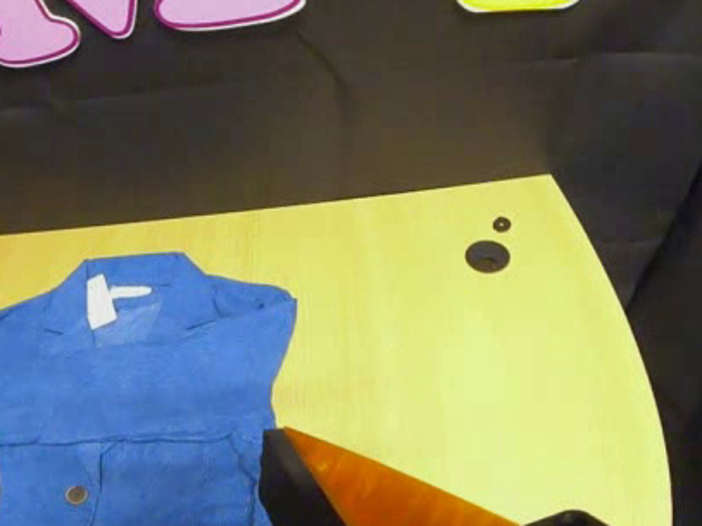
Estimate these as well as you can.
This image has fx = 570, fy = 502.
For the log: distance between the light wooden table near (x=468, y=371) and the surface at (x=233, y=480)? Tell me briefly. Best guess: 26.3 centimetres.
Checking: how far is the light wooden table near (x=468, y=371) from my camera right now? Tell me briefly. Depth: 57.0 centimetres.
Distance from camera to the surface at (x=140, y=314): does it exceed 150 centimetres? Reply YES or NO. NO.
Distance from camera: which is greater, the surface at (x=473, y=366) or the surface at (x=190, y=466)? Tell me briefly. It would be the surface at (x=473, y=366).
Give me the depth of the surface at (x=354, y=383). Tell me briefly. Roughly 56.7 centimetres from the viewpoint.
